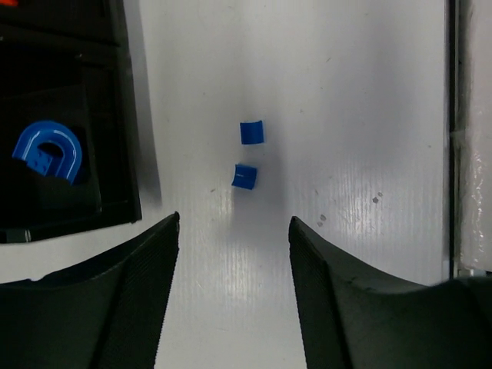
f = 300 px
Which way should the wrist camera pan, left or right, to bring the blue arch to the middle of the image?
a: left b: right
a
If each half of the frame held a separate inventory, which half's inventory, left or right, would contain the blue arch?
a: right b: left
b
